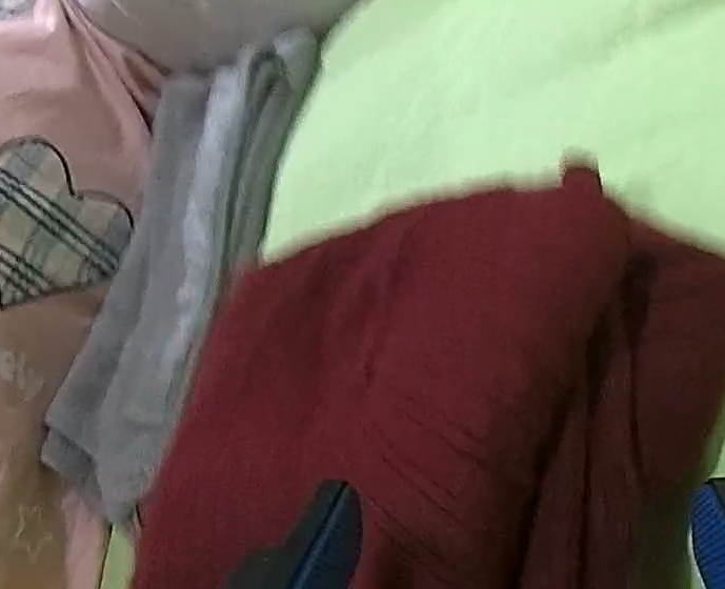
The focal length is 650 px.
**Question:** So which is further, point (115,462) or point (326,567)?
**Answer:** point (115,462)

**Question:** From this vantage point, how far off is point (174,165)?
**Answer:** 726 mm

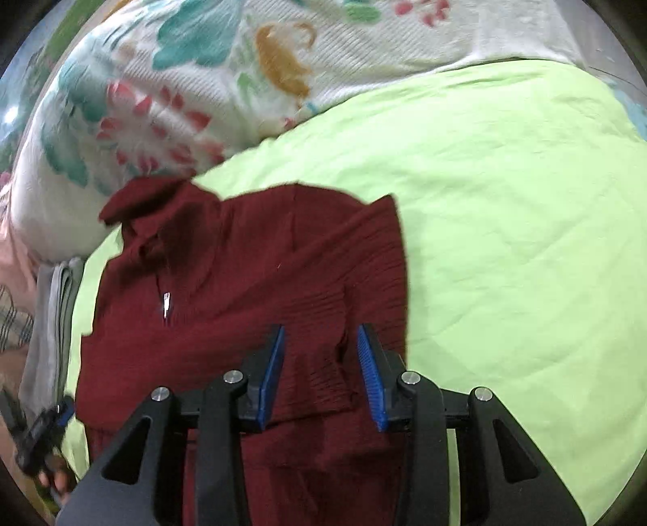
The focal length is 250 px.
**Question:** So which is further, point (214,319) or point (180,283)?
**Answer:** point (180,283)

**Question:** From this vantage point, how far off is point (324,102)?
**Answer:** 289 mm

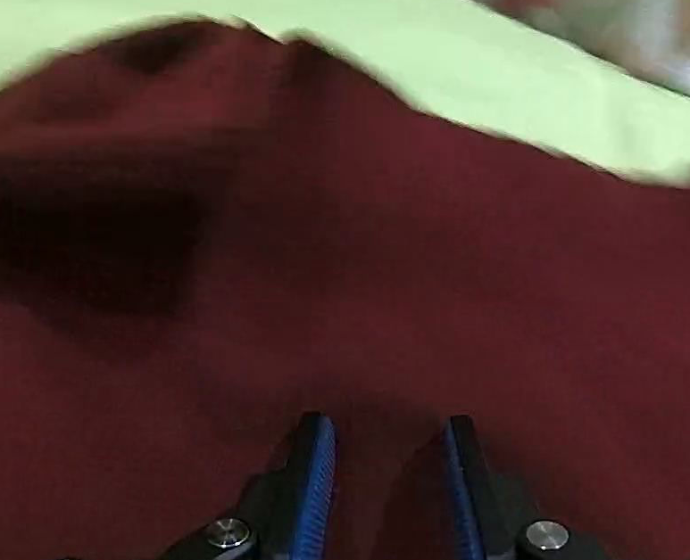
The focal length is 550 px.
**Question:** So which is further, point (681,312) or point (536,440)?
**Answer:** point (681,312)

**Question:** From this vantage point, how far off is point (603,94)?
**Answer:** 322 mm

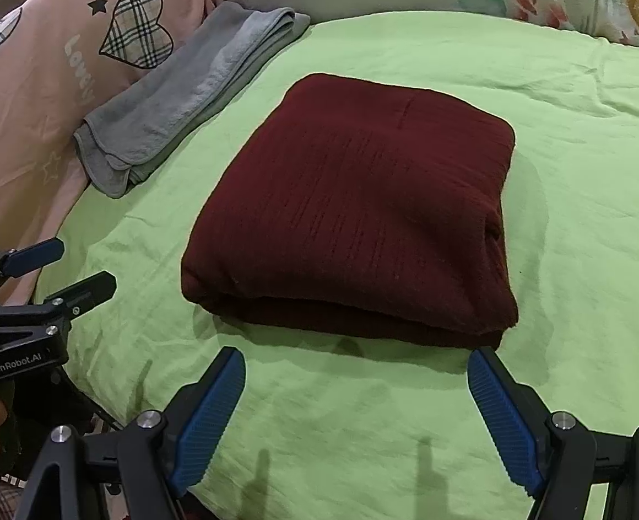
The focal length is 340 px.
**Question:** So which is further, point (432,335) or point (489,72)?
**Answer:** point (489,72)

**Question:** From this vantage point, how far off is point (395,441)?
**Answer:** 173 mm

